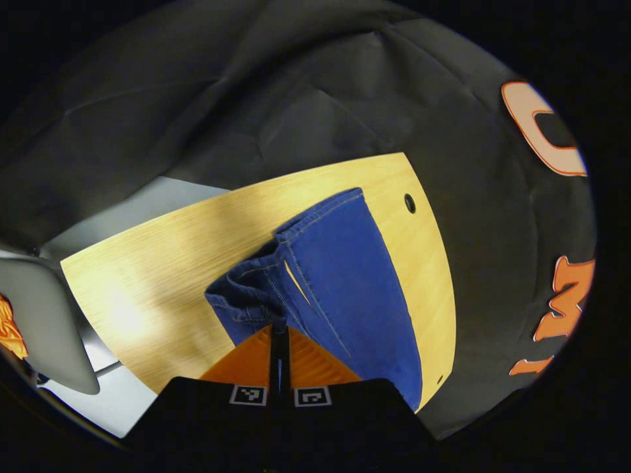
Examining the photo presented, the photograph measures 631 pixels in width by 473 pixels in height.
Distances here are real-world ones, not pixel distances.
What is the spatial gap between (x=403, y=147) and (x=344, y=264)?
0.540 metres

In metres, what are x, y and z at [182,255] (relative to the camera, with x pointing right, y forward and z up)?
(-0.137, 0.186, -0.022)

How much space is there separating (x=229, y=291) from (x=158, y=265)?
0.082 metres

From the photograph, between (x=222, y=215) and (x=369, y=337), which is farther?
(x=369, y=337)

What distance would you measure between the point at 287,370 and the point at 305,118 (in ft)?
2.487

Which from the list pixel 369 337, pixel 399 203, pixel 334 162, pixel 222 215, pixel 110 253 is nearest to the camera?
pixel 110 253

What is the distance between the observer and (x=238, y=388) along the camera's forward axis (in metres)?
0.058

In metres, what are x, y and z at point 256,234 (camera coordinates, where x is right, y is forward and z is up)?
(-0.071, 0.244, 0.002)

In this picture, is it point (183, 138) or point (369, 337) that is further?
point (183, 138)

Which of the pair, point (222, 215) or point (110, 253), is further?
point (222, 215)

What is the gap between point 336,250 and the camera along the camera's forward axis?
312 millimetres

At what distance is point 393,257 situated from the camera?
416 millimetres

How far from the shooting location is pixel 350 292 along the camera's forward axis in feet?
1.033

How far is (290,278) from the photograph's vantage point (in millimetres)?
255

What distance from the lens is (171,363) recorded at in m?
0.145

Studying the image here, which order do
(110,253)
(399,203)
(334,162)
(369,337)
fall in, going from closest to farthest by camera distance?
1. (110,253)
2. (369,337)
3. (399,203)
4. (334,162)

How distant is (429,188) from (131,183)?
1.133m

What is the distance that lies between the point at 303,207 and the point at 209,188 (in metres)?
0.912

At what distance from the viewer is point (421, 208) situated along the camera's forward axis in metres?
0.588

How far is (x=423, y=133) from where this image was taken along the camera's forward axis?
0.508 metres

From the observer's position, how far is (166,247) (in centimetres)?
17.7

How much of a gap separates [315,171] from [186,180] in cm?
90.7

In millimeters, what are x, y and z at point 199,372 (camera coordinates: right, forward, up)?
(-120, 160, -173)
